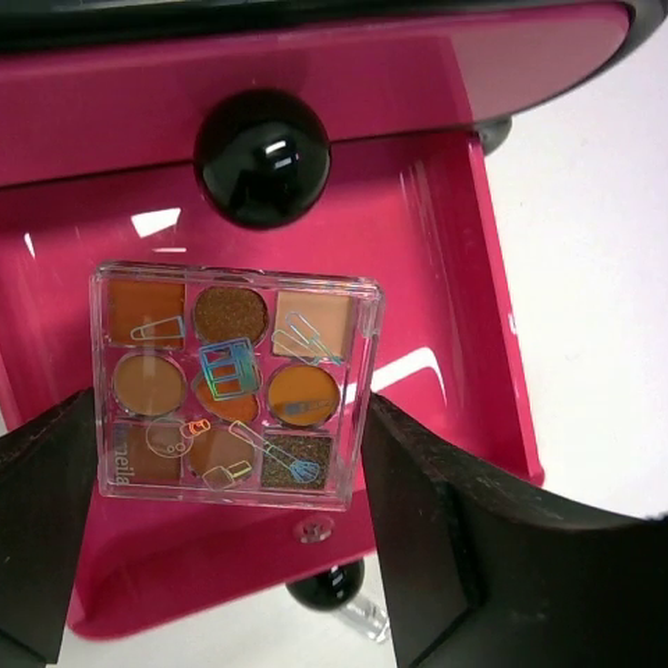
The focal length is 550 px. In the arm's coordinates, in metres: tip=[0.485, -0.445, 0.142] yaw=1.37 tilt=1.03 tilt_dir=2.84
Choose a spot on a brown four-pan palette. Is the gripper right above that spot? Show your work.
Brown four-pan palette: at (231, 372)
Spot straight below the gripper: (232, 402)
Error right in the image ≈ -0.002 m
Error up in the image ≈ 0.007 m
Image right, in the arm's axes = (cos(yaw), sin(yaw)) = (cos(1.37), sin(1.37)) = (0.199, 0.980)
Image up, in the arm's axes = (-sin(yaw), cos(yaw)) = (-0.980, 0.199)
Move = error right × image right + error up × image up = -0.002 × (0.199, 0.980) + 0.007 × (-0.980, 0.199) = (-0.007, -0.001) m
Goal = tip + move = (0.485, -0.445) + (-0.007, -0.001) = (0.478, -0.446) m
Length of the move = √((-0.007)² + (-0.001)²) = 0.007 m
Lined up (within 0.02 m)? 0.007 < 0.02, so yes
